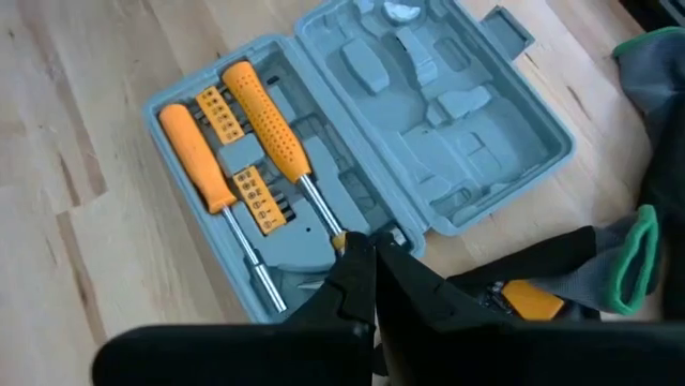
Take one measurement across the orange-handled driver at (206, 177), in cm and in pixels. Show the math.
Actual span ≈ 16.4 cm
Edge pixels: (168, 105), (278, 311)
Span in pixels = √((278 - 168)² + (311 - 105)²) = 234 px
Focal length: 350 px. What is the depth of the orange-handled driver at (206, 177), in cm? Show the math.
Distance from the camera = focal length × actual span / span in pixels = 350 × 16.4 / 234 = 24.5 cm
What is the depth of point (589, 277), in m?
0.21
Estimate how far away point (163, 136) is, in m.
0.24
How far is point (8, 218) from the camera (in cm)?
26.0
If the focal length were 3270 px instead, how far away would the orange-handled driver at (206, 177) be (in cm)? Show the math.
Distance from the camera = focal length × actual span / span in pixels = 3270 × 16.4 / 234 = 229.2 cm
